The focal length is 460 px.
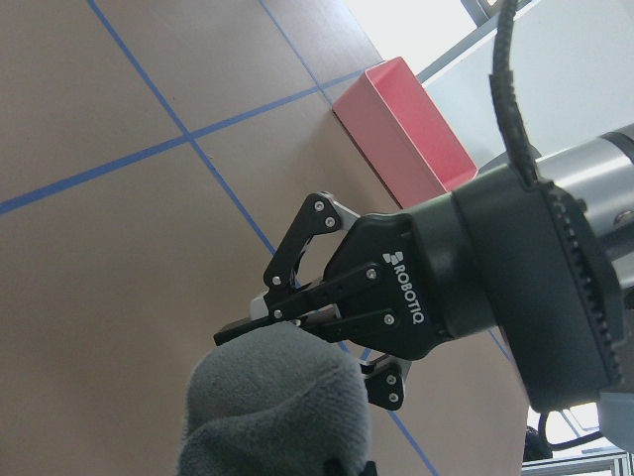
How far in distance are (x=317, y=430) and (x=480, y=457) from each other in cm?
74.2

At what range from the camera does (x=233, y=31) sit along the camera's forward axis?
0.80 m

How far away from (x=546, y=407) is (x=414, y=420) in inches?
20.95

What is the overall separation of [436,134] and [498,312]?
0.95 metres

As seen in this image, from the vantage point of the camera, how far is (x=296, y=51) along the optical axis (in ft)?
3.02

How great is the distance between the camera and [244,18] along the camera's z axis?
838 millimetres

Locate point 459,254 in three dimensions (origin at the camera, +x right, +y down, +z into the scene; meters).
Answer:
(0.064, 0.006, 0.209)

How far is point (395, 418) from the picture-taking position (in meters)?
0.66

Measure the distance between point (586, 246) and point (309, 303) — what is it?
128 millimetres

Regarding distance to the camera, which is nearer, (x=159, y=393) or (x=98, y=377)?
(x=98, y=377)

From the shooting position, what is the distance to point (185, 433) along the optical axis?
20.6cm

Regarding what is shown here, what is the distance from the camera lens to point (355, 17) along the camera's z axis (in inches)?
48.23

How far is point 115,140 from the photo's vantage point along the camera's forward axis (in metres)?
0.53

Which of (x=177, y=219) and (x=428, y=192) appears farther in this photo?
(x=428, y=192)

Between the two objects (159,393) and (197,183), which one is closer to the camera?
(159,393)

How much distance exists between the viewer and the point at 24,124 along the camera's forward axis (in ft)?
1.52

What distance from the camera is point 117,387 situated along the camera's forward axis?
1.376ft

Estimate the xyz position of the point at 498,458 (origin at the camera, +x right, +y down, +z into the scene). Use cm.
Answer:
(31.7, 38.1, 80.4)

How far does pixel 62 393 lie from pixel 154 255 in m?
0.17

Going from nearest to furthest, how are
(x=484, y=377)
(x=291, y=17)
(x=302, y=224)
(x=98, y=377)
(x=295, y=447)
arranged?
(x=295, y=447)
(x=302, y=224)
(x=98, y=377)
(x=484, y=377)
(x=291, y=17)

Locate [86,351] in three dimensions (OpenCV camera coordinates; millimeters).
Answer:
(-208, 100, 414)

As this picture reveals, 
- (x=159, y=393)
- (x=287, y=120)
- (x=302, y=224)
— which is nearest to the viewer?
(x=302, y=224)

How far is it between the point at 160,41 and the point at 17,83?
23.6cm
